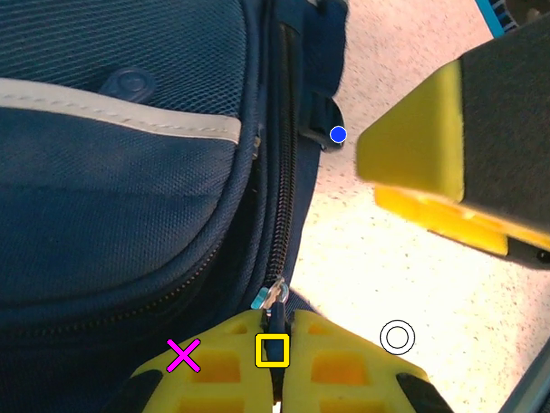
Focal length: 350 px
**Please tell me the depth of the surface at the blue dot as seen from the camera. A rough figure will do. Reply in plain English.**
Roughly 20 cm.

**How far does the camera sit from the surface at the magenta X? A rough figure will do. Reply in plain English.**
Approximately 7 cm.

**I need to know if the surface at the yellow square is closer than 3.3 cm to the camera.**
no

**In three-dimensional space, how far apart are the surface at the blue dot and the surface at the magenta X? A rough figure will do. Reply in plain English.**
Approximately 16 cm.

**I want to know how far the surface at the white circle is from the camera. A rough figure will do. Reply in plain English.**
I'd estimate 26 cm.

